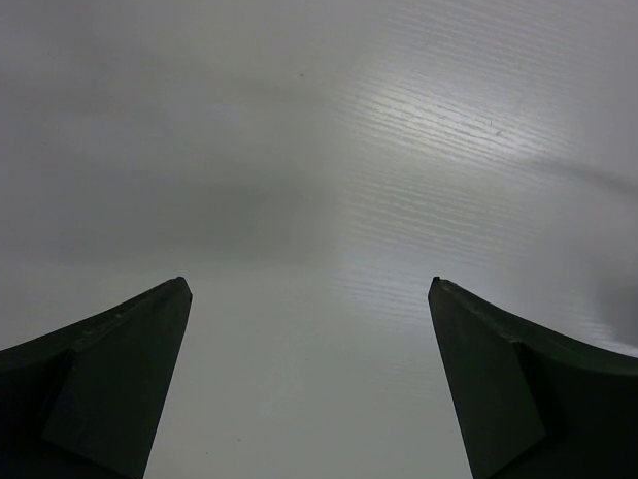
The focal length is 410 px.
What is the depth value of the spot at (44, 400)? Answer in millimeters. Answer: The depth is 76 mm.
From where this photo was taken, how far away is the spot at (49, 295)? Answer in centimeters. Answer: 24.5 cm from the camera.
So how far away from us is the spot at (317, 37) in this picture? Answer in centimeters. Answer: Estimated at 20.5 cm.
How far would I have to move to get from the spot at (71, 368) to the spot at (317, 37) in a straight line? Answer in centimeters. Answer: It comes to 18.4 cm.
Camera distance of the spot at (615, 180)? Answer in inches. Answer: Approximately 9.7 in.
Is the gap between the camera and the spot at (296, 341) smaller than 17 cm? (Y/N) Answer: N
